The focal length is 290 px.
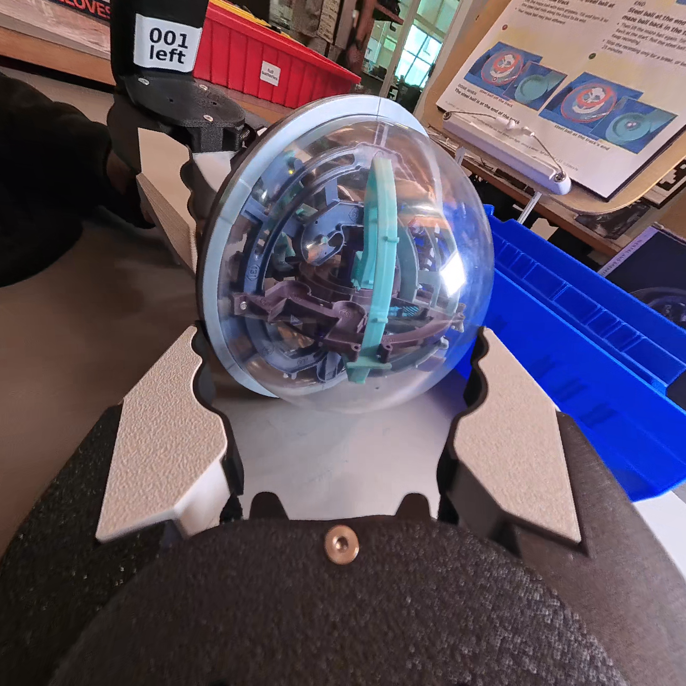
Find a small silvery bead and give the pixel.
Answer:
(243, 305)

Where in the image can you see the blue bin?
[593, 334]

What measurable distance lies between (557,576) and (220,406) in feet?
0.576

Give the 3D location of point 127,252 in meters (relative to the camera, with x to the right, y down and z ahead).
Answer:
(-0.184, -0.077, 0.245)

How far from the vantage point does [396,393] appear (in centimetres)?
13.4

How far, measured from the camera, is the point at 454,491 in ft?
0.239

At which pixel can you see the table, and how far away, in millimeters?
(111, 334), 191 millimeters

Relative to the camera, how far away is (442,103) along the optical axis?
0.438 meters

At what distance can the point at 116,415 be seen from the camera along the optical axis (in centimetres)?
7.8

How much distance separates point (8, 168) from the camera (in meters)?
0.224

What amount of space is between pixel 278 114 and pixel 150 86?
1.745 ft

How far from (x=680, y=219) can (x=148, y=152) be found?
70.60 inches

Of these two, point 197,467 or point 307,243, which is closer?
point 197,467

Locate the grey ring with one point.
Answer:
(219, 230)

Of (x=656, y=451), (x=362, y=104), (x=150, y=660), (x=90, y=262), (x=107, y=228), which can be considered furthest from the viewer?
(x=107, y=228)

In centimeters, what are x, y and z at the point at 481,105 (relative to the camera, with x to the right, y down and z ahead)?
(19.8, -33.8, 41.0)

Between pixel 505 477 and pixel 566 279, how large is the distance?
1.308 feet

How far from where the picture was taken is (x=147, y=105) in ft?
0.560

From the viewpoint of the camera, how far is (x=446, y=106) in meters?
0.436

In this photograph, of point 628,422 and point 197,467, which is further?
point 628,422

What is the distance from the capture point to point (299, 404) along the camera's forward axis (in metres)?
0.137
